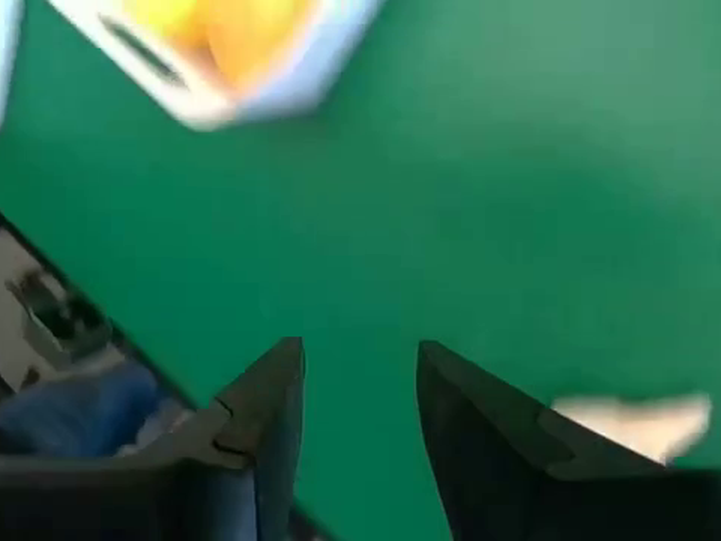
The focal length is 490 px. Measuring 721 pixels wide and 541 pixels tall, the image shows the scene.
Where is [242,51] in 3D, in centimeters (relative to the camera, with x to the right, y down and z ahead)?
(-5.2, -9.7, 21.1)

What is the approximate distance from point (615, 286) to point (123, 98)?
304 mm

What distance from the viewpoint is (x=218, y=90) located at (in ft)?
0.735

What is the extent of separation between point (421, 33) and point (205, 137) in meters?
0.139

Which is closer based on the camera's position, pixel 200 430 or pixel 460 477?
pixel 200 430

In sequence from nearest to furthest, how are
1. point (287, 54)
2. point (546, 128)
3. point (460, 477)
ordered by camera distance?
point (460, 477) < point (287, 54) < point (546, 128)

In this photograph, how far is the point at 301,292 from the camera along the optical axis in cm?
29.1

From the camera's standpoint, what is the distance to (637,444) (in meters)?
0.223

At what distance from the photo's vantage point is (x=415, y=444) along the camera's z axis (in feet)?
0.943

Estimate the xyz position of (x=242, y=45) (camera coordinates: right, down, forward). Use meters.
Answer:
(-0.052, -0.098, 0.209)

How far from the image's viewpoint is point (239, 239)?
0.979ft

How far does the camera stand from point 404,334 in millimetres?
273

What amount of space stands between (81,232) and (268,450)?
35.1 cm

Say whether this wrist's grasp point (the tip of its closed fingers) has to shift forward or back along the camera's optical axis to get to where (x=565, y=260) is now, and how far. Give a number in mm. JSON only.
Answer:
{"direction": "forward", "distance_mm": 126}

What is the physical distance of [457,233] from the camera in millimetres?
250

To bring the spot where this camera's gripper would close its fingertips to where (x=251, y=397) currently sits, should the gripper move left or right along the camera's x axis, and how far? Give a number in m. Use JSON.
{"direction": "left", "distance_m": 0.018}

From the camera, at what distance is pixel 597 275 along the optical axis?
0.761 feet

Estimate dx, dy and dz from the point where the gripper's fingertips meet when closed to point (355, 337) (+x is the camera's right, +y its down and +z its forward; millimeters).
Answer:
(-5, 20, 176)

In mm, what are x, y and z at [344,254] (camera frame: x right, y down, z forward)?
(-9, -9, 275)

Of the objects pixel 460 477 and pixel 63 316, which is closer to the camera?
pixel 460 477

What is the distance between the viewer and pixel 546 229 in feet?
0.771

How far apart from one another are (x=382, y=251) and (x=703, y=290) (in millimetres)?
144

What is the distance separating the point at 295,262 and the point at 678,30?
205 mm

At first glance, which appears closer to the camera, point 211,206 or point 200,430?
point 200,430

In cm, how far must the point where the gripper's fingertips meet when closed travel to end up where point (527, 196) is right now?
15.5

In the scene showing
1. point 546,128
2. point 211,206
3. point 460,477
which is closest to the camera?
point 460,477

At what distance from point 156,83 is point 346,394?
19.8 centimetres
